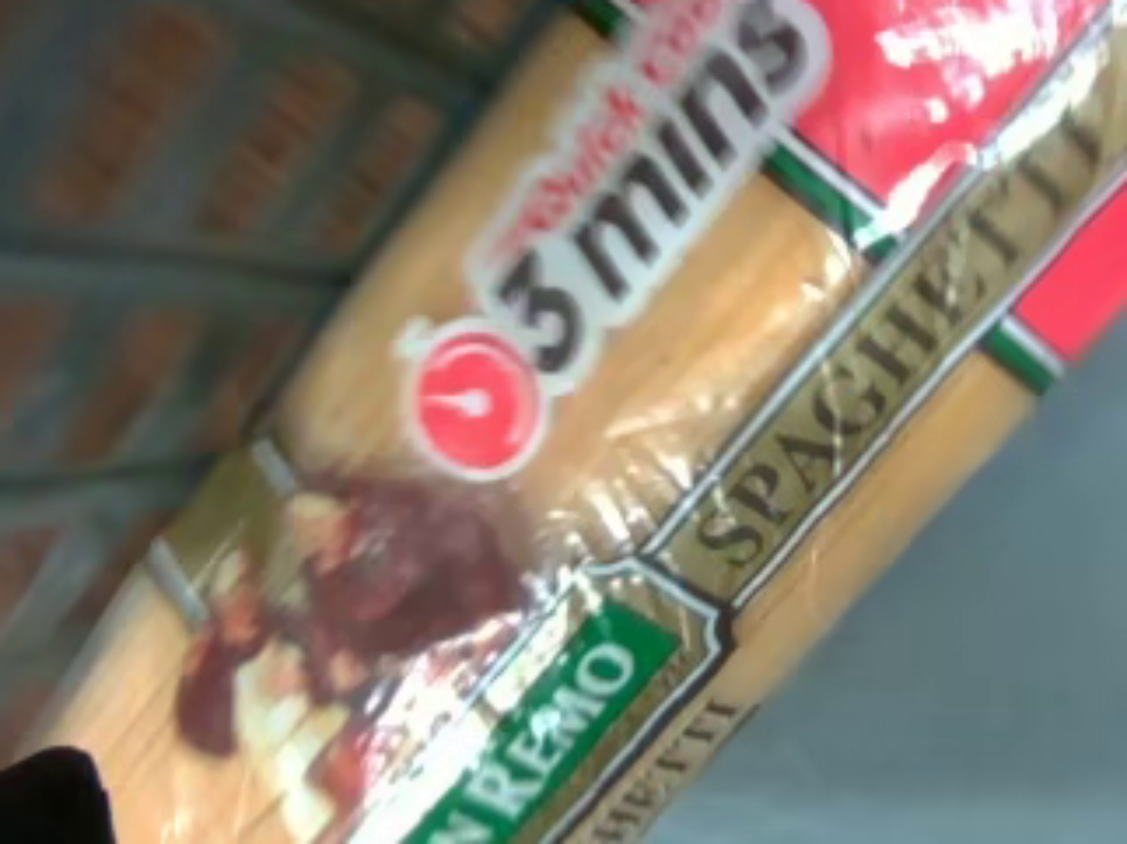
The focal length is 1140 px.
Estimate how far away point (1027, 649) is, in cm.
17.4
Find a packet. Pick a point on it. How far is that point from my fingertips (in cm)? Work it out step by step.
Where the fingertips would meet: pixel (677, 815), depth ≈ 9.5 cm
Packet: pixel (953, 36), depth ≈ 13.7 cm
Ahead = object depth − fingertip depth = 13.7 − 9.5 = 4.2 cm
Right of the fingertips ≈ 3.3 cm
Down from the fingertips ≈ -7.9 cm
Straight-line distance = √(ahead² + right² + down²) = √(4.2² + 3.3² + (-7.9)²) = 9.5 cm
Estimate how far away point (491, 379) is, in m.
0.148
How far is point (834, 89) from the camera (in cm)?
13.8
